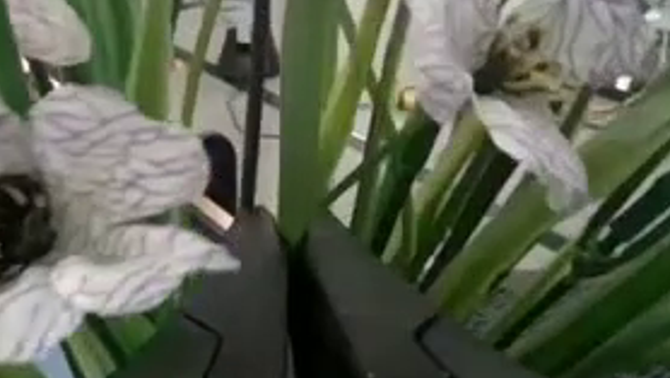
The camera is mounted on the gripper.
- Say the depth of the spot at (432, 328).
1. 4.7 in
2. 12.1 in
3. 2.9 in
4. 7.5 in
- 3
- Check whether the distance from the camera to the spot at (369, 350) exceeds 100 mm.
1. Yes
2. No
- 2
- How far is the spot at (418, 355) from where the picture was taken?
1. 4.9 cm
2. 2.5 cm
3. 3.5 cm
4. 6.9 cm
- 4
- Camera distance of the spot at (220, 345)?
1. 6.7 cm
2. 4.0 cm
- 1
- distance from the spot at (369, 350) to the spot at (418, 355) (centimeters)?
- 0.4 cm
